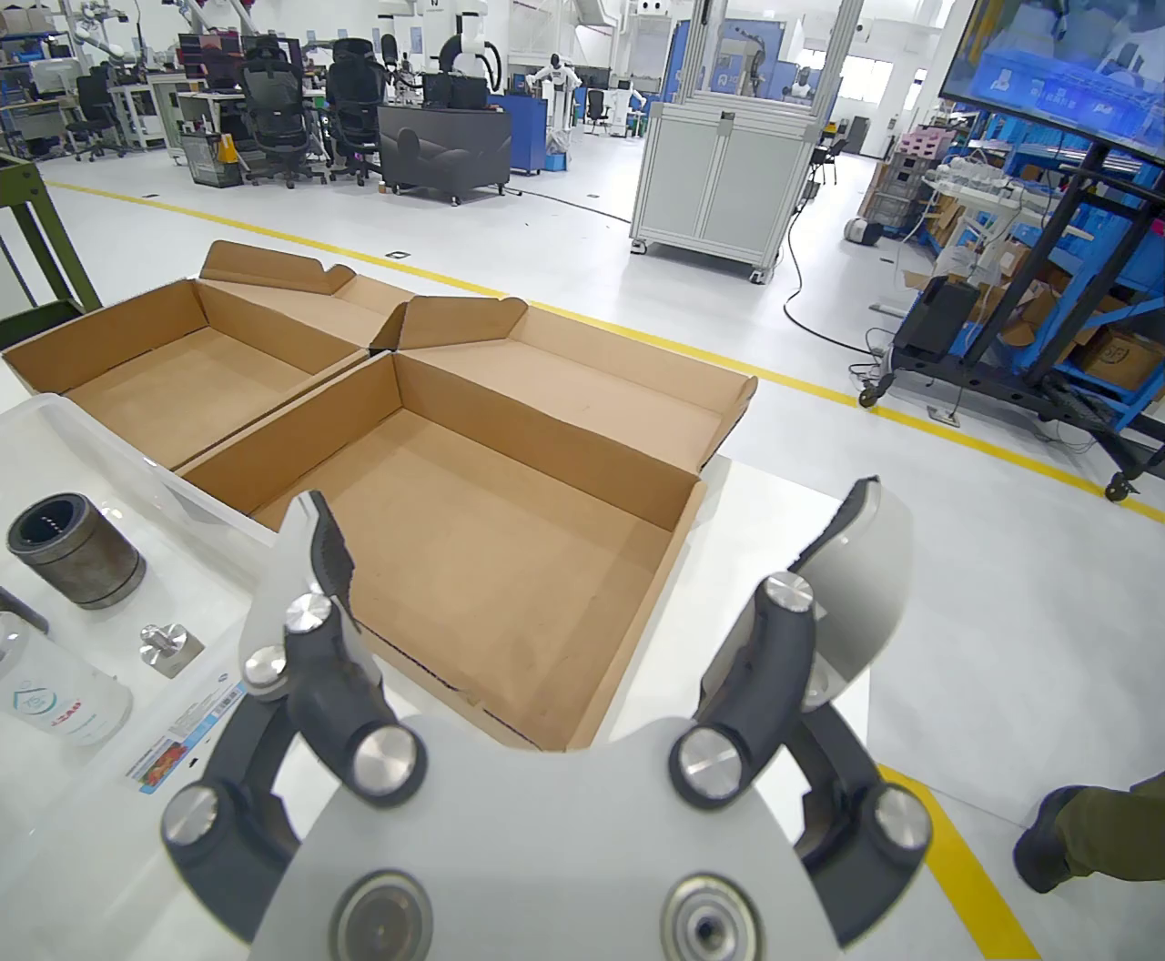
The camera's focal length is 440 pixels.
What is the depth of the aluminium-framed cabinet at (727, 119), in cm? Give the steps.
Actual size ≈ 79.0 cm
Edges: (662, 101), (815, 145)
Size in the image = sqrt((815 - 662)^2 + (145 - 101)^2) = 159 px
Depth = focal length * actual size / size in the image = 440 * 79.0 / 159 = 218.6 cm
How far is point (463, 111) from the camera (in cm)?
287.9
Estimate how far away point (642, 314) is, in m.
2.13
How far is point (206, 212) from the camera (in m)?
2.76
